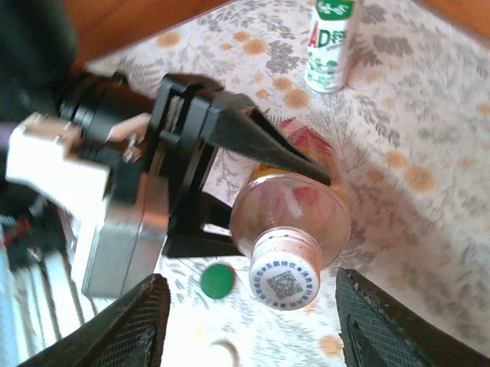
- If a background remover erased everything farther away than the nearer of the white cap at [286, 255] and the dark green cap at [217, 278], would the white cap at [286, 255] survive?
= yes
- Suppose a cable pulls the dark green cap at [217, 278] and the white cap at [286, 255] toward the lens at the same speed. Does the dark green cap at [217, 278] arrive first?
= no
